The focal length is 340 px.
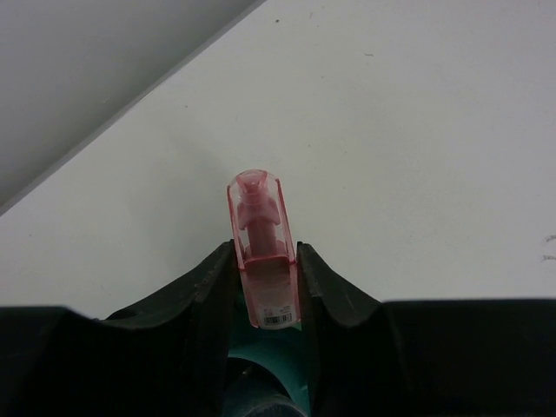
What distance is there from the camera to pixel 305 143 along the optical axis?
1.013ft

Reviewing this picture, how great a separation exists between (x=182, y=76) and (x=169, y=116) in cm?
4.8

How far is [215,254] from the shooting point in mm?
130

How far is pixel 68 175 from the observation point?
330 millimetres

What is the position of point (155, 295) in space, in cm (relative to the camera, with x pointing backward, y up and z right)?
(-9.0, -2.3, -3.3)

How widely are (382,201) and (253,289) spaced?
0.580 ft

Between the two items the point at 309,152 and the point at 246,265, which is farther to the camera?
the point at 309,152

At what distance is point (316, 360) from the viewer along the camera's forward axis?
0.301ft

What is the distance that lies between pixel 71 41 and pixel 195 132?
0.555ft

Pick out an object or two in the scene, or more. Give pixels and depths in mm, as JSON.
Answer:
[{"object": "pink marker", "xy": [261, 251], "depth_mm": 136}]

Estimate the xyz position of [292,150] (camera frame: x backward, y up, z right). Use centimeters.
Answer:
(-30.8, 5.3, 1.0)

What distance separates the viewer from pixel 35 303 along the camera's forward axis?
0.294 m

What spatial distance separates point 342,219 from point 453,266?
92mm

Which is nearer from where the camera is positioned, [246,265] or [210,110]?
[246,265]

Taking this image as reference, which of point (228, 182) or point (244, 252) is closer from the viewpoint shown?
point (244, 252)

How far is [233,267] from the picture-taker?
5.67 inches

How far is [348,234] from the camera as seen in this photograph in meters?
0.279

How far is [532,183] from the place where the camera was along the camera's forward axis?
272 mm
